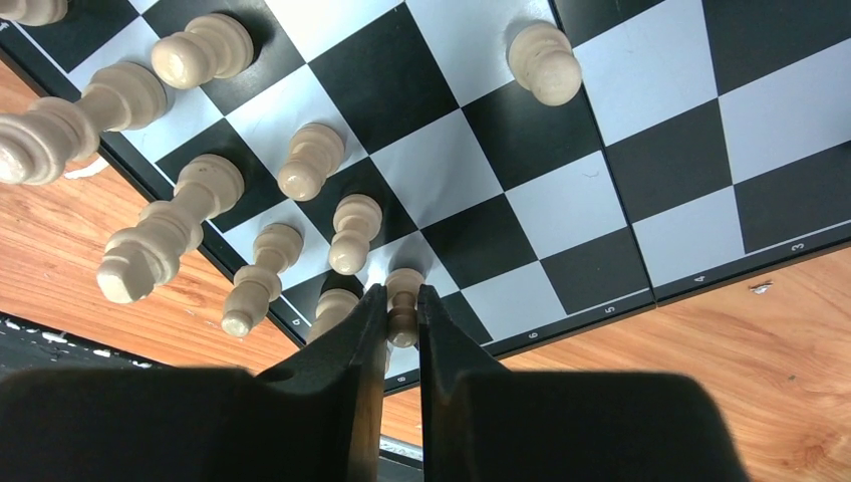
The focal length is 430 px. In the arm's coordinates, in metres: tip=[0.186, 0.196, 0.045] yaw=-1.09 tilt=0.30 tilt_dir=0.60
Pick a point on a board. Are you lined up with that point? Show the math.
Board: at (583, 210)
Spot straight below the gripper: (406, 271)
Error right in the picture ≈ 0.060 m
Error up in the picture ≈ 0.028 m
Picture right, in the arm's axes = (cos(yaw), sin(yaw)) = (cos(-1.09), sin(-1.09)) = (0.462, -0.887)
Picture up, in the arm's axes = (-sin(yaw), cos(yaw)) = (0.887, 0.462)
Move = error right · picture right + error up · picture up = 0.060 · (0.462, -0.887) + 0.028 · (0.887, 0.462) = (0.053, -0.040) m
New position = tip + move = (0.186, 0.196) + (0.053, -0.040) = (0.239, 0.156) m
Distance to move = √(0.053² + (-0.040)²) = 0.066 m
Lined up (within 0.02 m)? 0.066 ≥ 0.02, so no
